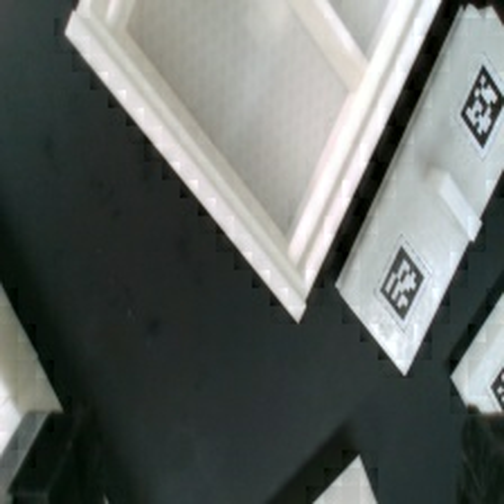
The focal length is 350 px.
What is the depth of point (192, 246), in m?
0.219
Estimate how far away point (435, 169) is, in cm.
20.6
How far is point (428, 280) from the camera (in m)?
0.221
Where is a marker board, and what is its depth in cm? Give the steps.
Position in the image: (417, 248)
Endpoints: (390, 167), (482, 208)
Span in the image = sqrt((482 - 390)**2 + (208 - 167)**2) = 101 px
True span ~ 5.9 cm
Distance = focal length * true span / span in the image = 350 * 5.9 / 101 = 20.4 cm
